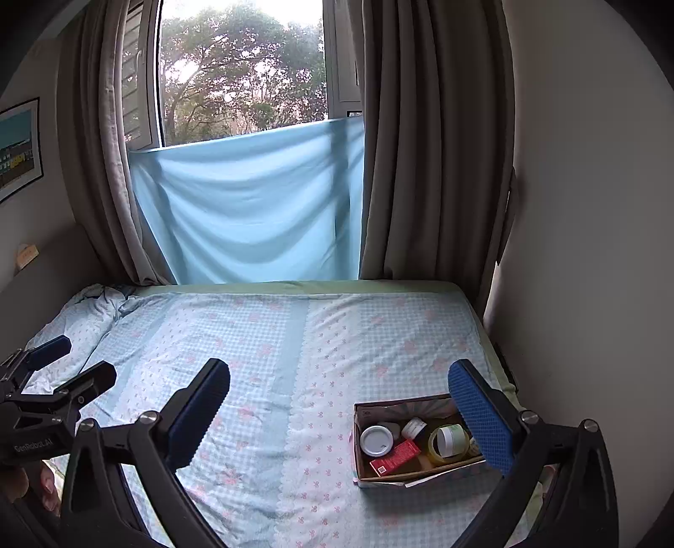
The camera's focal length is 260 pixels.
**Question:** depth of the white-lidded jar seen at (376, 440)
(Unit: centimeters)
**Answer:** 46.0 centimeters

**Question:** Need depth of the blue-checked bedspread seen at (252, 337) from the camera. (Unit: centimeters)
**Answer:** 80.9 centimeters

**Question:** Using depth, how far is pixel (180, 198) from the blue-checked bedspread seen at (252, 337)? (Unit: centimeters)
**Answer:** 84.0 centimeters

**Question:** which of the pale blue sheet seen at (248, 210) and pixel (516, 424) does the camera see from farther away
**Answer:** The pale blue sheet seen at (248, 210)

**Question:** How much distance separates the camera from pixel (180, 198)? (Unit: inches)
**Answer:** 42.2 inches

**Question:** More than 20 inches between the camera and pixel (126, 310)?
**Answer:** Yes

